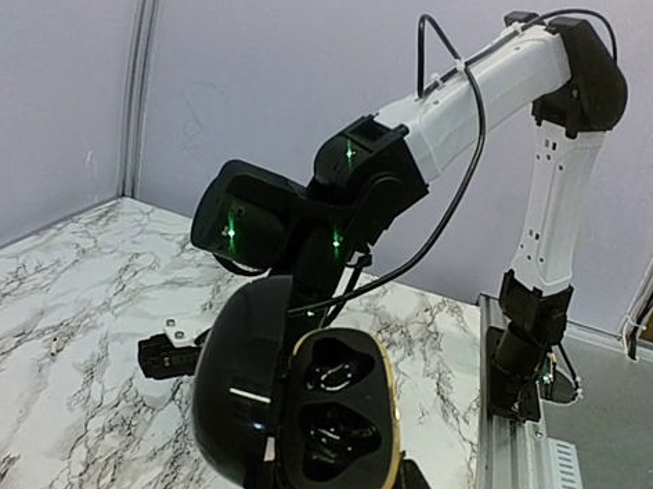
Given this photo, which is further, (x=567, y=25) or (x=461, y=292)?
(x=461, y=292)

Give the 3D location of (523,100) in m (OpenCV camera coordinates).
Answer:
(0.163, -0.119, 0.350)

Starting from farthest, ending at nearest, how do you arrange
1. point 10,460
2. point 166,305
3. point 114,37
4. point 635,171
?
point 114,37 → point 635,171 → point 166,305 → point 10,460

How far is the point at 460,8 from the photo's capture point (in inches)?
25.12

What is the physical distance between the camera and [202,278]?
2.156ft

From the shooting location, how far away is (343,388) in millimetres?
90

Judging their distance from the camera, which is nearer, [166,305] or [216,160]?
[166,305]

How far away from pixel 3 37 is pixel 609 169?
93.8 centimetres

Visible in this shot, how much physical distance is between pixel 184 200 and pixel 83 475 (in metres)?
0.653

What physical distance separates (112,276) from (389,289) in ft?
1.382

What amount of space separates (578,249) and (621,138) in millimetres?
197

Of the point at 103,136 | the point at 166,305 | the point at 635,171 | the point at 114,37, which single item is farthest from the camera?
the point at 103,136

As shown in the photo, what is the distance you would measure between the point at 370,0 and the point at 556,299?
527 mm

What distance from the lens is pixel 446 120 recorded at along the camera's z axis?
1.086 feet

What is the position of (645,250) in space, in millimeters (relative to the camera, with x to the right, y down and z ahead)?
(538, 12, 662)

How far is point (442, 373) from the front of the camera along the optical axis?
0.553 m

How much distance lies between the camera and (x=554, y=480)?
409 mm

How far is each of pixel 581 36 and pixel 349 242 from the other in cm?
26.9

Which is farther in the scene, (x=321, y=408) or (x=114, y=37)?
(x=114, y=37)

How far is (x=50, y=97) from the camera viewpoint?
2.118 feet

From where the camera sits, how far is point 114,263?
63.9cm

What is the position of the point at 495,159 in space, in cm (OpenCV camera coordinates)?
(26.9, -13.4, 69.9)

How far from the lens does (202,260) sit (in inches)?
27.74
